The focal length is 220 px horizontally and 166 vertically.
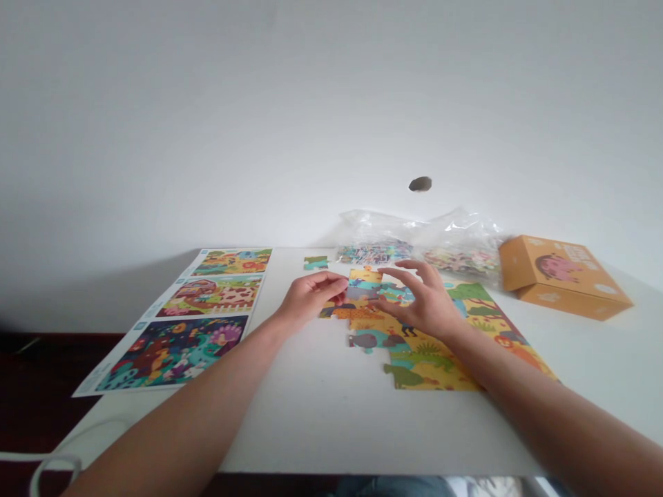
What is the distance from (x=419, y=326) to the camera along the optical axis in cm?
27.3

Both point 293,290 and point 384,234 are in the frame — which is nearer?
point 293,290

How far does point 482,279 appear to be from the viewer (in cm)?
40.9

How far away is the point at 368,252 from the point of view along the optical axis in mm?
482

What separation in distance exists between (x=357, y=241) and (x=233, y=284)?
28.6cm

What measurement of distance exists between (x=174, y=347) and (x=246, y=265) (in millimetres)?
222

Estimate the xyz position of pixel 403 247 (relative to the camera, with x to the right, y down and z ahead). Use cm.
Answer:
(16.5, -0.2, 48.4)

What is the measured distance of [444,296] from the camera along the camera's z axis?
27.8 cm

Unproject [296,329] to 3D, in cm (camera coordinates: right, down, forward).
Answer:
(-4.5, 14.0, 28.7)

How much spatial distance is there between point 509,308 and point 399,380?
11.18 inches

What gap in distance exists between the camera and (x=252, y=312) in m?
0.373

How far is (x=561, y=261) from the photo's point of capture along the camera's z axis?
1.264 feet

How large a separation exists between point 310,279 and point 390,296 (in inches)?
6.46

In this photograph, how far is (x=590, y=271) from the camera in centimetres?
35.6

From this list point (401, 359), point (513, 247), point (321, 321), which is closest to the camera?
point (401, 359)

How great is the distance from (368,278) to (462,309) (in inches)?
7.62

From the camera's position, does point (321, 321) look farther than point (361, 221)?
No

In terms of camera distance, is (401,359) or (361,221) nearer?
(401,359)

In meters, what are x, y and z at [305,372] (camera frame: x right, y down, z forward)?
(-0.033, 0.212, 0.285)

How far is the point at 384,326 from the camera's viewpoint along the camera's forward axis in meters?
0.338

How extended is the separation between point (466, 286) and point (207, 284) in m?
0.508

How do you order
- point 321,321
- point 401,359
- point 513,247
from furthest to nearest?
point 513,247 → point 321,321 → point 401,359

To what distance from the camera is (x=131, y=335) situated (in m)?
0.345
